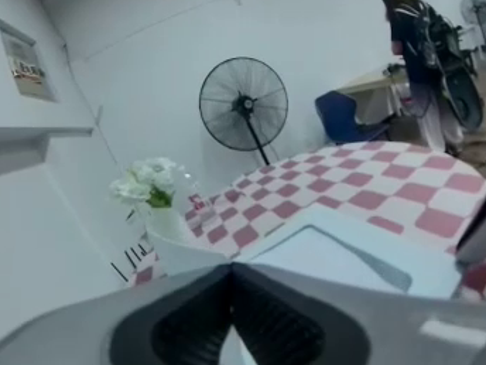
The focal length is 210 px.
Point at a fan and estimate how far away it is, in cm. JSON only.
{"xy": [243, 103], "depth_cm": 165.9}
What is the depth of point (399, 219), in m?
0.339
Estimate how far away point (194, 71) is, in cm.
183.7
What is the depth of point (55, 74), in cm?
131.1
